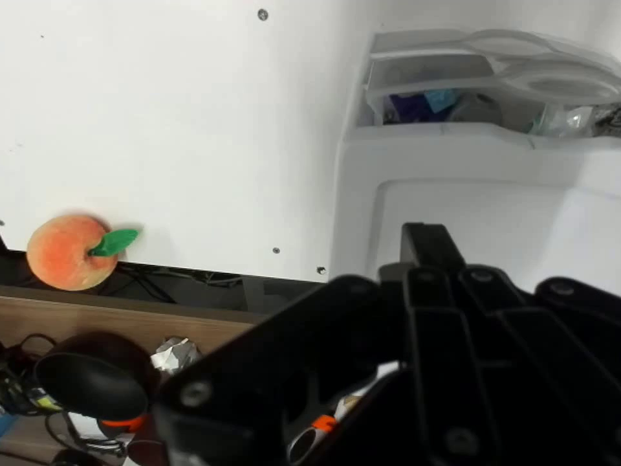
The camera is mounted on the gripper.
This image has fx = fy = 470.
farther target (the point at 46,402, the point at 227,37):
point at 46,402
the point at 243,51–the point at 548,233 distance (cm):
26.0
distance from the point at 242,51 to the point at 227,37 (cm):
1.5
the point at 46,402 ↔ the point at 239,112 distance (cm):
66.3
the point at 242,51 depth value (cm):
36.8
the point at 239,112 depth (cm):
39.9
